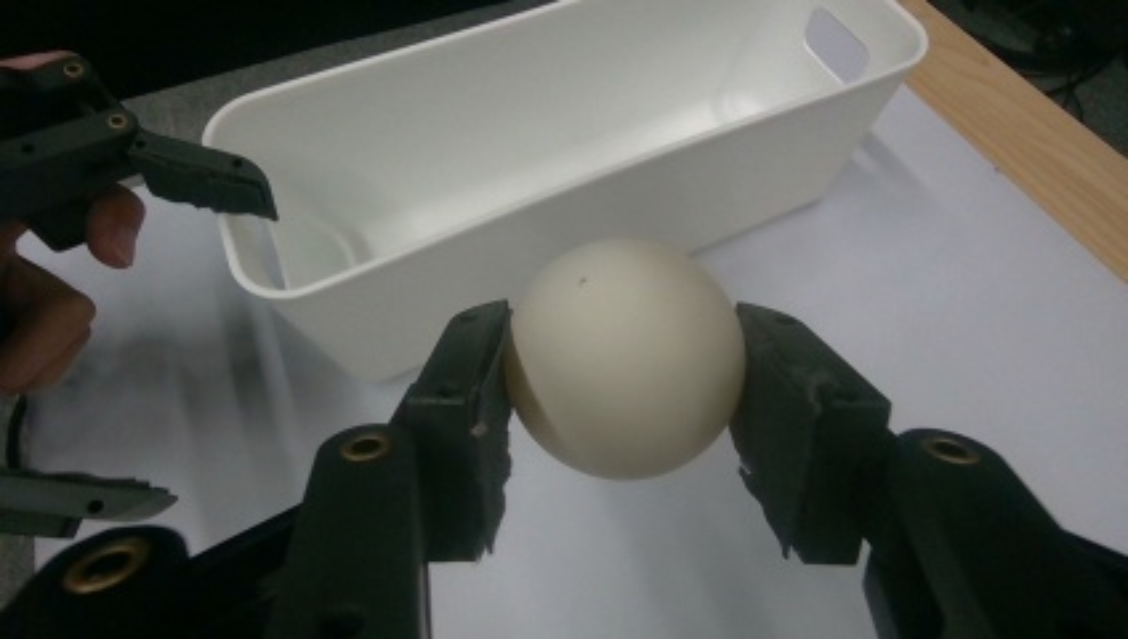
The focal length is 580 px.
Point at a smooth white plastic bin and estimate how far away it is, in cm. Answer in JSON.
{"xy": [560, 147], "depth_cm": 31.4}
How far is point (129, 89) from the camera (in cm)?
101.9
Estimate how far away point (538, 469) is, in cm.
24.7
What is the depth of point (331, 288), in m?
0.184
